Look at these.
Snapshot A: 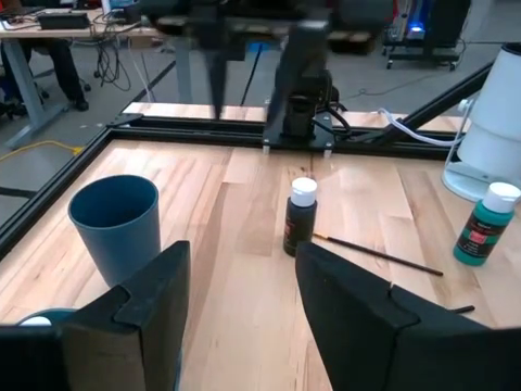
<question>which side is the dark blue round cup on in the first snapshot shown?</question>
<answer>left</answer>
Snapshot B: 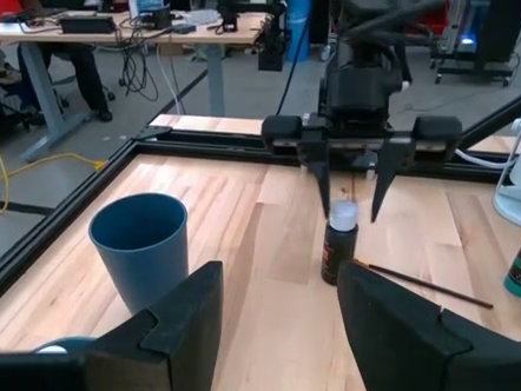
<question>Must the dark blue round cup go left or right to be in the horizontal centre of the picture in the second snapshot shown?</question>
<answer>right</answer>
